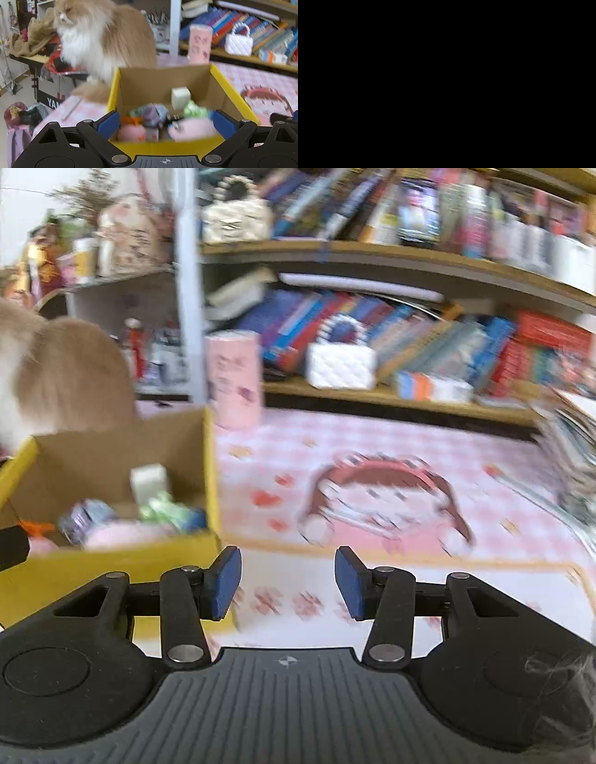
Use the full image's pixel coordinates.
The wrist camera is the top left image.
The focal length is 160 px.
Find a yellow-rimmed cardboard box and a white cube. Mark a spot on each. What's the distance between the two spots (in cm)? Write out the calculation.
Yellow-rimmed cardboard box: at (230, 88), depth ≈ 30.7 cm
White cube: at (181, 98), depth ≈ 38.6 cm
Offset in the image plane ≈ 10.1 cm
Depth offset = 38.6 - 30.7 = 7.9 cm
Total distance = √(offset in the image plane² + depth offset²) = √(10.1² + 7.9²) = 12.8 cm
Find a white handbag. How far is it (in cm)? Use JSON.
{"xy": [238, 42], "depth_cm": 63.8}
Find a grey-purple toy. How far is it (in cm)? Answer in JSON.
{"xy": [155, 114], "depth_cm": 33.3}
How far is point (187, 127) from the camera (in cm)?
25.7
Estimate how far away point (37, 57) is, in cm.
65.2
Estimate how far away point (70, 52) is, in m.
0.366
